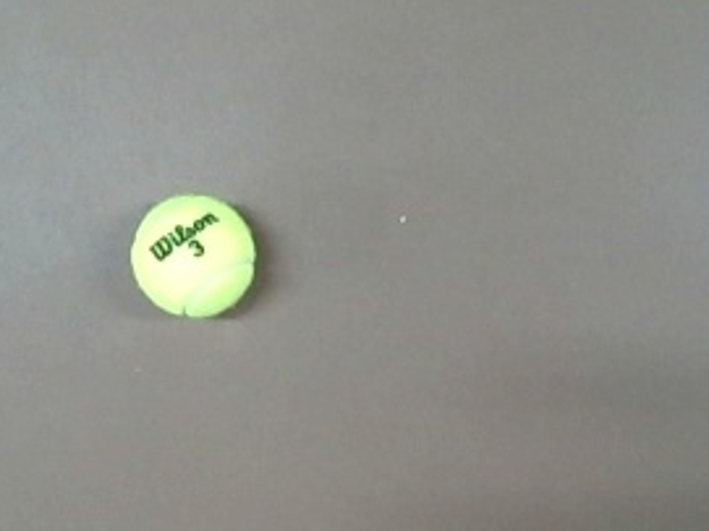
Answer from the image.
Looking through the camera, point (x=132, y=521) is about 61.2 centimeters away.
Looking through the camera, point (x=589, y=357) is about 61.6 centimeters away.
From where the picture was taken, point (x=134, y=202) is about 61.2 centimeters away.
